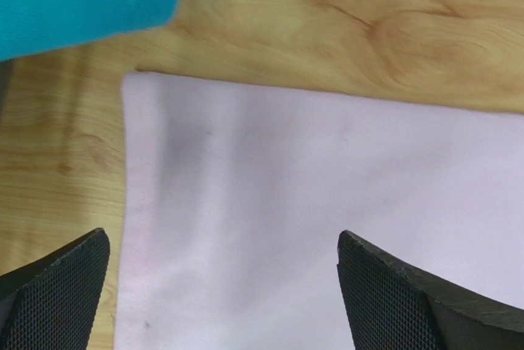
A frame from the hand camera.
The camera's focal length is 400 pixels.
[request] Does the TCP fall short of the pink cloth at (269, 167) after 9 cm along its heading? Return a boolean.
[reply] false
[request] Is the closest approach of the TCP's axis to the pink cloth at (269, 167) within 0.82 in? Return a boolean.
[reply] false
